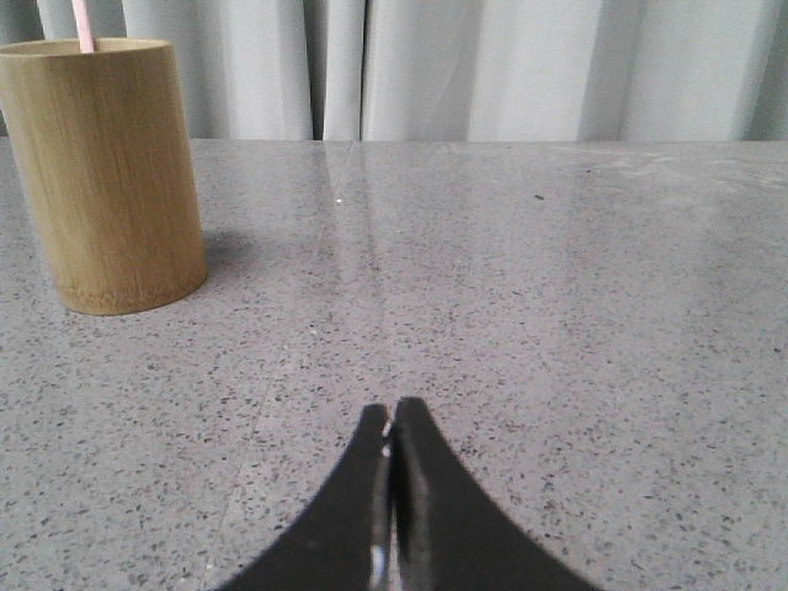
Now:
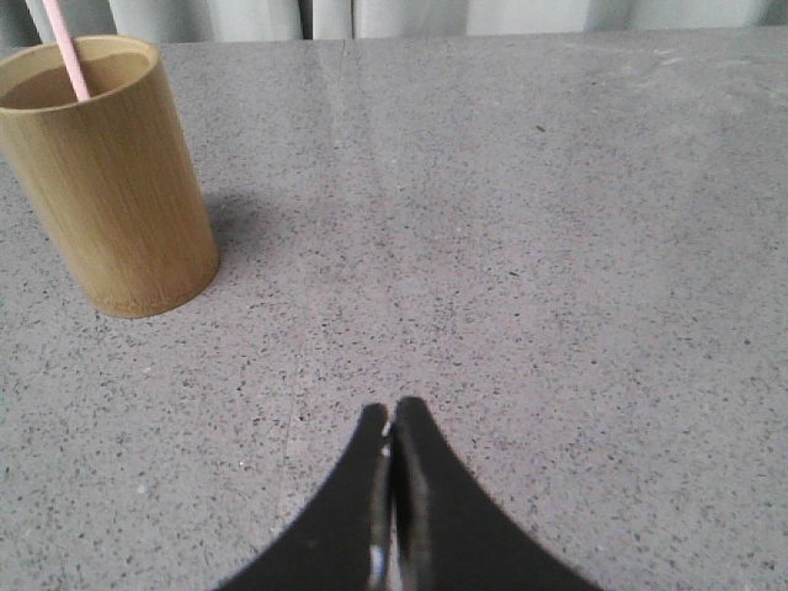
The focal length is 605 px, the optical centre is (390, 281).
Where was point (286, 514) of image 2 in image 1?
[247, 483]
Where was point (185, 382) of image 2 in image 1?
[150, 366]
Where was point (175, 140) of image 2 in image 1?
[177, 124]
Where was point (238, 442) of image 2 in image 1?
[201, 417]
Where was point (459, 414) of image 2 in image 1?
[459, 400]
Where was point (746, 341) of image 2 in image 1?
[776, 349]
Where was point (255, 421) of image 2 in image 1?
[224, 400]
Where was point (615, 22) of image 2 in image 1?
[604, 136]
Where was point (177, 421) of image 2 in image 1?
[134, 398]
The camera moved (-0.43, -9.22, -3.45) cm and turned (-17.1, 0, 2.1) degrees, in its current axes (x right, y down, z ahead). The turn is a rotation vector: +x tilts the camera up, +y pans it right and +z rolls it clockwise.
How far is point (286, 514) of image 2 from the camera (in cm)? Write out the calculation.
In image 1: (247, 483)
Lens distortion: small
Without the rotation = (247, 483) rotated by (17.1, 0, -2.1) degrees = (258, 300)
Parallax in y = 300 − 514 = -214 px
Pixels from centre = 300 − 281 = 19 px
Depth = (focal length × move down − pixels from centre × move ahead) ÷ parallax = (605 × (-9.22) − 19 × (-3.45)) ÷ (-214) = (-5578.1 − (-65.55)) ÷ (-214) = -5512.55 ÷ (-214) = 25.8 cm
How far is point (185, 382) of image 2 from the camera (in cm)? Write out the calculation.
In image 1: (150, 366)
Lens distortion: small
Without the rotation = (150, 366) rotated by (17.1, 0, -2.1) degrees = (150, 193)
Parallax in y = 193 − 382 = -189 px
Pixels from centre = 193 − 281 = -88 px
Depth = (focal length × move down − pixels from centre × move ahead) ÷ parallax = (605 × (-9.22) − (-88) × (-3.45)) ÷ (-189) = (-5578.1 − 303.6) ÷ (-189) = -5881.7 ÷ (-189) = 31.1 cm
